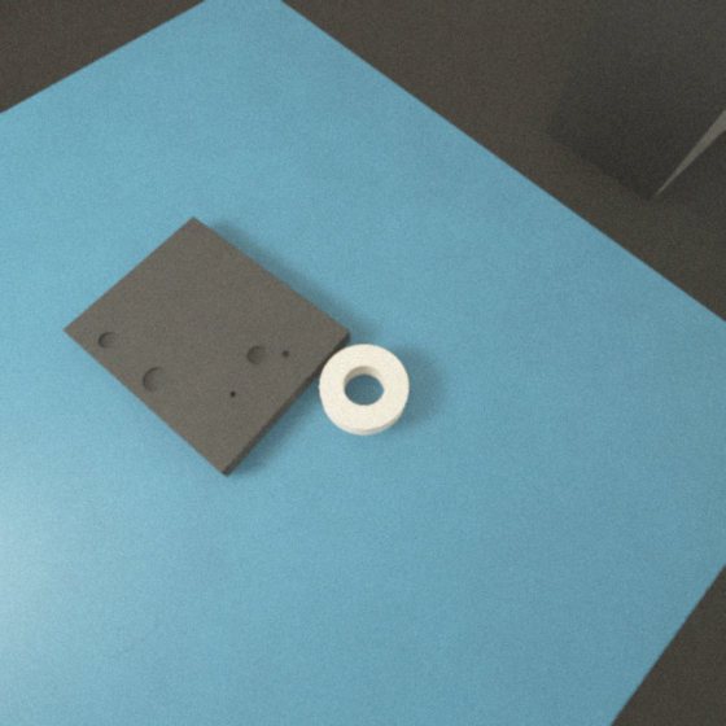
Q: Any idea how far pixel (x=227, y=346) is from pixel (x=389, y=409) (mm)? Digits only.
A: 134
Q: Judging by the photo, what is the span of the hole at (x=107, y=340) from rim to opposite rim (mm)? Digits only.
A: 14
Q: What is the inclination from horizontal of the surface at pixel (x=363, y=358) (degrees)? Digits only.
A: 1
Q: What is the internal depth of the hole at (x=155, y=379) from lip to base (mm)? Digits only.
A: 3
